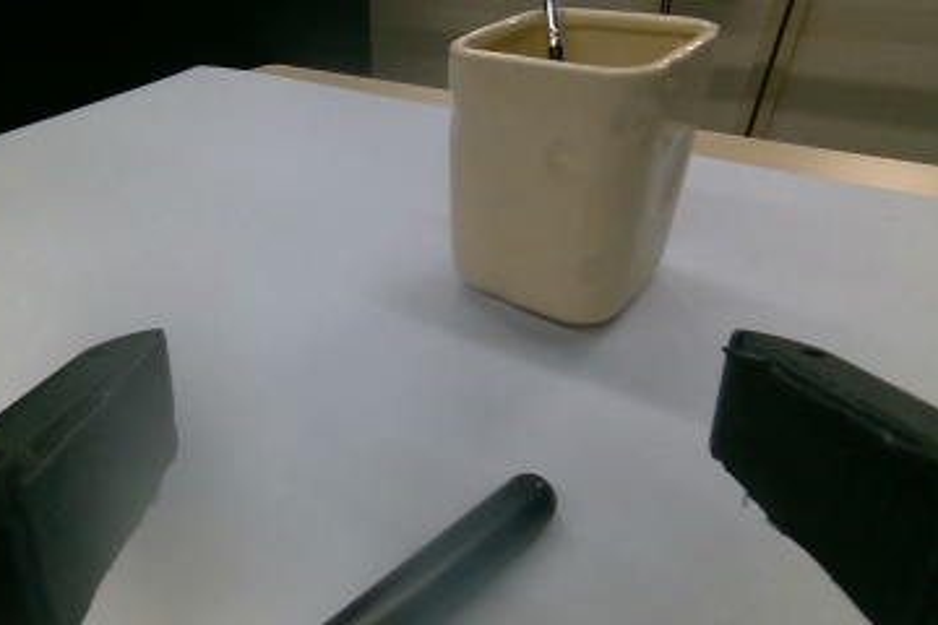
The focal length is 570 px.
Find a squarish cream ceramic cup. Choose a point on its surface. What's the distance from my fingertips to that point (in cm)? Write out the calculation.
Where the fingertips would meet: pixel (434, 344), depth ≈ 11.2 cm
Squarish cream ceramic cup: pixel (571, 128), depth ≈ 19.0 cm
Forward = object depth − fingertip depth = 19.0 − 11.2 = 7.8 cm
Right of the fingertips ≈ 5.2 cm
Down from the fingertips ≈ -6.8 cm
Distance = √(forward² + right² + down²) = √(7.8² + 5.2² + (-6.8)²) = 11.6 cm
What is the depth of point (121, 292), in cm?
29.4
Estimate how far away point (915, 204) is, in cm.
30.1
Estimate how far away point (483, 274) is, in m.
0.25
